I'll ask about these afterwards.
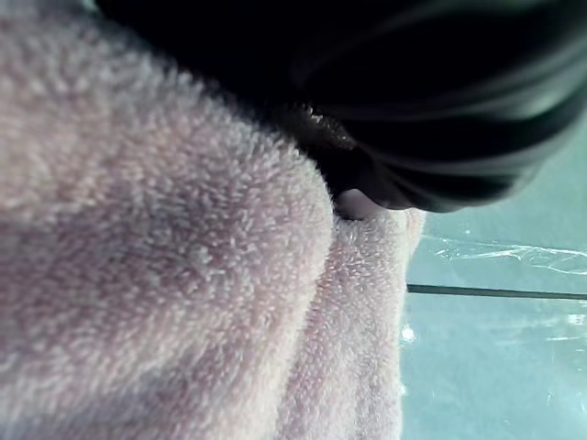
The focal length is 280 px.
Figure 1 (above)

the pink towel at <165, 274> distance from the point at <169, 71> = 2.1 in
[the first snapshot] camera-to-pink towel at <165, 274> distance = 3.1 in
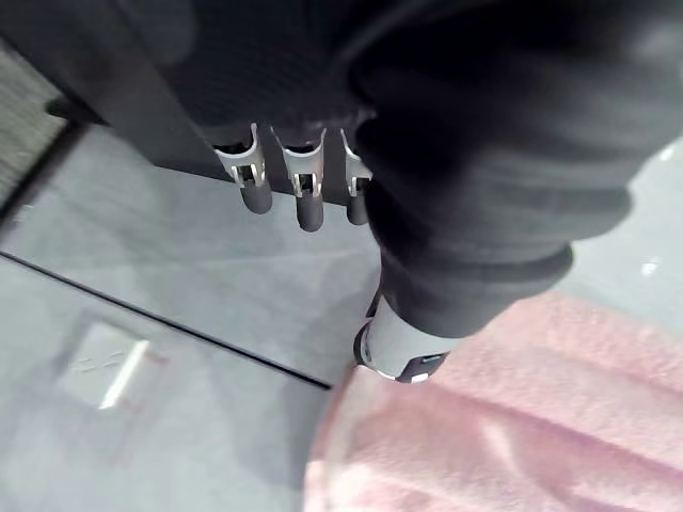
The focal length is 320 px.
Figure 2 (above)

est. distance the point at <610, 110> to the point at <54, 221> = 28.5 in
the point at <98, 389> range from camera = 15.2 in
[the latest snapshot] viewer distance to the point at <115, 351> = 15.8 in
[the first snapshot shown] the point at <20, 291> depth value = 2.5 in
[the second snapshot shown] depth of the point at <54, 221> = 21.2 in
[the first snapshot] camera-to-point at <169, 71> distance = 2.9 in
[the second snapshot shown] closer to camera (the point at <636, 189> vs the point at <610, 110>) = The point at <610, 110>
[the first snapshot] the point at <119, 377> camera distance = 2.8 in
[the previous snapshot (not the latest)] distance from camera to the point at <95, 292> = 2.8 in
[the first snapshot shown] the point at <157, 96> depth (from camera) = 2.9 in
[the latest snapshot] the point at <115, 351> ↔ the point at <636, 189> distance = 24.1 in
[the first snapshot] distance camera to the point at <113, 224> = 3.0 in
